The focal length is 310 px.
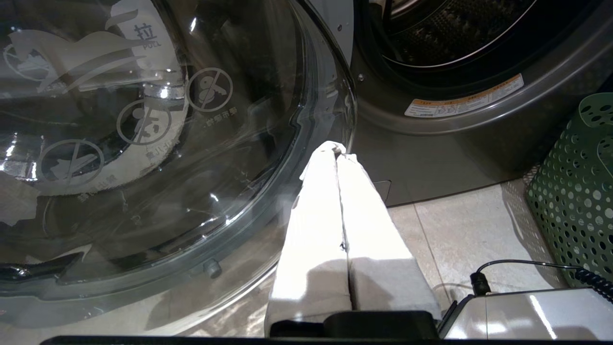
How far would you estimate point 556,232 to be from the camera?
74.5 centimetres

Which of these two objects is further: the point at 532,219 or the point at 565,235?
the point at 532,219

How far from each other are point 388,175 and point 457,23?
1.643 feet

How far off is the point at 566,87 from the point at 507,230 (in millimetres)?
380

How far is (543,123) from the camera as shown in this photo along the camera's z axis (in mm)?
715

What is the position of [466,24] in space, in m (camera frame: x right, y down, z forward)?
(0.442, -0.416, 0.847)

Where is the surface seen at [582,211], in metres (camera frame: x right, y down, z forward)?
(0.582, 0.072, 0.648)

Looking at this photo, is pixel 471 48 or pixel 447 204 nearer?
pixel 471 48

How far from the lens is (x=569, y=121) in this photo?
0.701m

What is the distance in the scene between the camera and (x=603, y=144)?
584mm

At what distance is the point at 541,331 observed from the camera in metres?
0.465

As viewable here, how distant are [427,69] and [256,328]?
0.710m

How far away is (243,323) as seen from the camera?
759 millimetres

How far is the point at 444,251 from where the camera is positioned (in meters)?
0.815

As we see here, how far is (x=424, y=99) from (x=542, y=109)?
27.7cm

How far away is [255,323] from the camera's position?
75.6 centimetres

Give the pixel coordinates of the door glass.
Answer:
(143, 143)

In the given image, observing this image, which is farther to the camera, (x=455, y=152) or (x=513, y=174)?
(x=513, y=174)
